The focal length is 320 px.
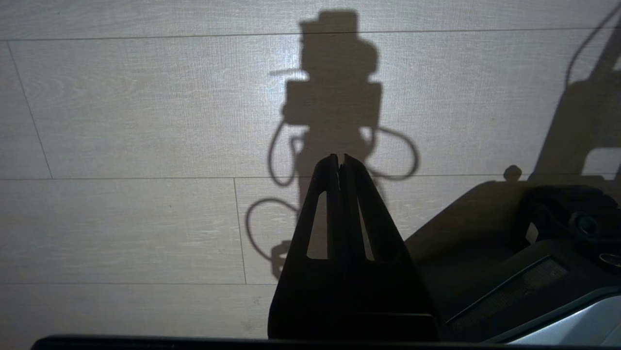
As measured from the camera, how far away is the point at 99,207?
0.499 metres

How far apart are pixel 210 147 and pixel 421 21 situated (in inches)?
12.99

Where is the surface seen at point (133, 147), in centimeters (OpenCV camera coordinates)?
(-26.3, -4.5, 46.2)

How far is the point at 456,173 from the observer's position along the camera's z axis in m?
0.465

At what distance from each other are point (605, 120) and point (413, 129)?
0.264 m

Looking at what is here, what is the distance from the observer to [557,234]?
36.5cm

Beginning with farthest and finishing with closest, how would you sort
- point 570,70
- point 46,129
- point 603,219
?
point 46,129 > point 570,70 > point 603,219

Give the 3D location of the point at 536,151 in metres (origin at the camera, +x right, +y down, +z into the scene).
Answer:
(0.324, -0.039, 0.451)

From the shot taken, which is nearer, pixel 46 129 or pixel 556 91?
pixel 556 91

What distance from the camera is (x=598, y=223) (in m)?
0.319

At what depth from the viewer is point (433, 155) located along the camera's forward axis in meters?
0.456

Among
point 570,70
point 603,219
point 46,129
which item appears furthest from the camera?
point 46,129

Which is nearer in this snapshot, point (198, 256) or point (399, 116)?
point (399, 116)

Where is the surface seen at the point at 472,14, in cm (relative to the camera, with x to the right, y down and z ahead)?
(20.2, -20.5, 39.3)

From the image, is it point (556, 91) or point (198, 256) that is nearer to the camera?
point (556, 91)

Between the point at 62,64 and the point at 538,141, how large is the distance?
670 mm

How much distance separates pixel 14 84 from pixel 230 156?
0.312 metres

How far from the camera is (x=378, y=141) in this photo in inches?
17.76

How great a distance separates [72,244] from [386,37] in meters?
0.591

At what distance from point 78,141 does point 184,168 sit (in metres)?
0.160

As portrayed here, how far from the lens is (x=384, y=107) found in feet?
1.426

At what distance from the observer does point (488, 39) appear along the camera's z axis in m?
0.402

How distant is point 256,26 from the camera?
15.87 inches
